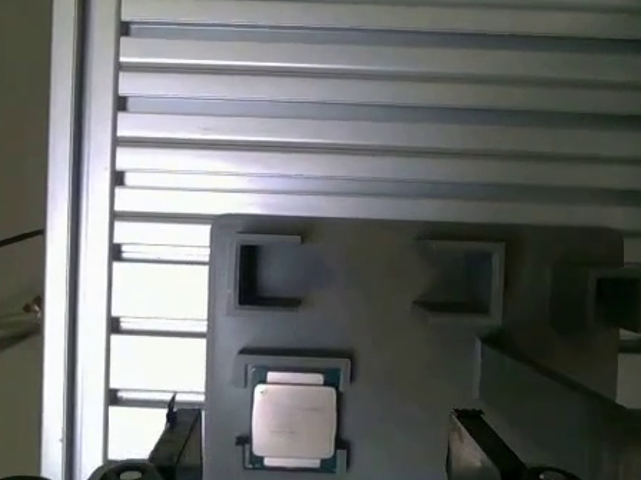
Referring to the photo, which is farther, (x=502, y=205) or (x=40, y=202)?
(x=40, y=202)

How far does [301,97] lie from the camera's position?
302 millimetres

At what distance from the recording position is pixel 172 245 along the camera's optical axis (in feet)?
0.984

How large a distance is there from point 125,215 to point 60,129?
2.23 inches

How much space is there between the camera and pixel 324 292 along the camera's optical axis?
29.7cm

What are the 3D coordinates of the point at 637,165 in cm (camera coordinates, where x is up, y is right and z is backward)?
(4.0, 16.8, -31.1)

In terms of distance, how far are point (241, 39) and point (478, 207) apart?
0.155 metres

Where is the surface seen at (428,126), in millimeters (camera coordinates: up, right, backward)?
(60, 57, -306)

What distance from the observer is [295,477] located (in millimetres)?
296

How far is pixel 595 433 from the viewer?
0.176 metres

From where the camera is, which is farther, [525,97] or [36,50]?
[36,50]

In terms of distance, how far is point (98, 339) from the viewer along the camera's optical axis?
29.8 centimetres

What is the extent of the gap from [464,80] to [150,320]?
0.693 ft

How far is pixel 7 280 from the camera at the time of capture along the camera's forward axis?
42.93 inches

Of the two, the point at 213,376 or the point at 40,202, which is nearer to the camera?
the point at 213,376

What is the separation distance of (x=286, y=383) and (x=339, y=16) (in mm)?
194

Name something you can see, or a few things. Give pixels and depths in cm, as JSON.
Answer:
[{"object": "cpu", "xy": [295, 423], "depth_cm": 28.2}]

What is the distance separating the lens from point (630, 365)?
0.313 metres
